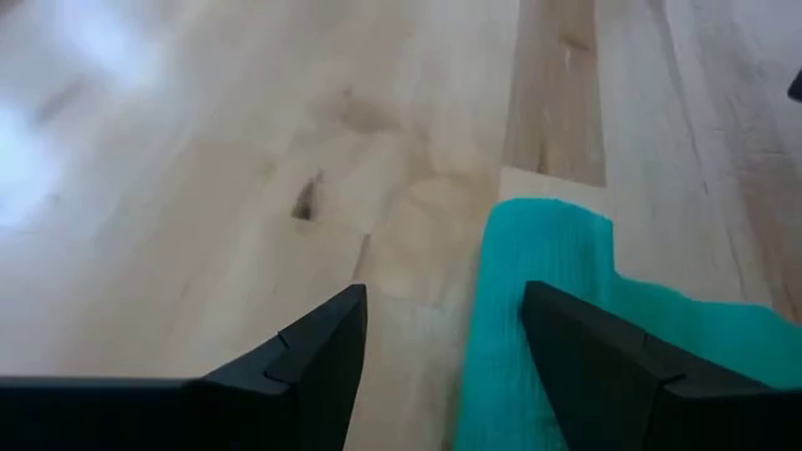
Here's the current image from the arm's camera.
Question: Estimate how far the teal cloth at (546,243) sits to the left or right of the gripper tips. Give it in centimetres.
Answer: right 3.3 cm

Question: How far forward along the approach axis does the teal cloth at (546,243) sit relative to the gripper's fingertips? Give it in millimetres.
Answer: ~16 mm

